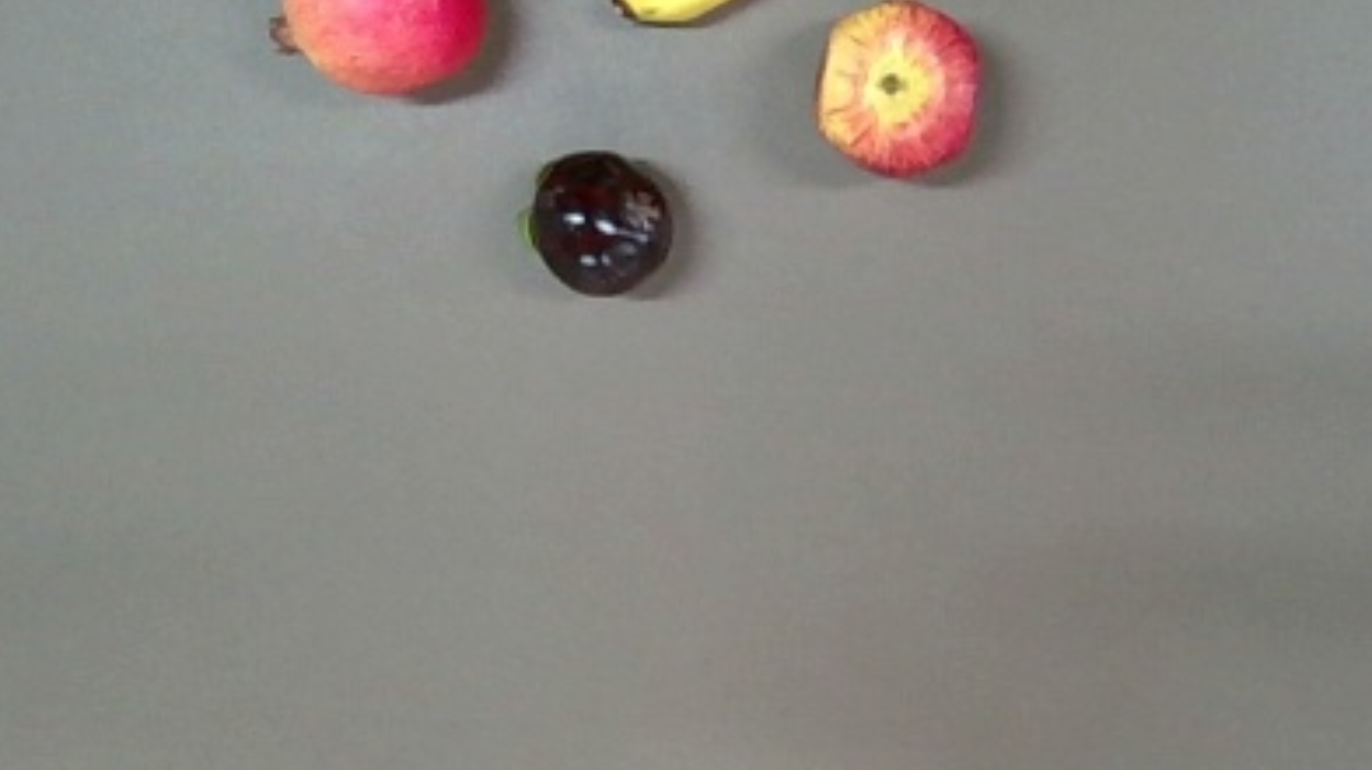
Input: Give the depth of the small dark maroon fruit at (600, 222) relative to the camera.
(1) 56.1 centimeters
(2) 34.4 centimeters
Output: (1)
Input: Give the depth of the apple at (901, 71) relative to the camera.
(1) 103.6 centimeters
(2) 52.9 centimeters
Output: (2)
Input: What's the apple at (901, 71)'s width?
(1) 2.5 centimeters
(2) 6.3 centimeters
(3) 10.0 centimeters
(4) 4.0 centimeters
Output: (2)
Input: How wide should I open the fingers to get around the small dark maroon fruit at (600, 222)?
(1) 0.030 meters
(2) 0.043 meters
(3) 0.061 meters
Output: (3)
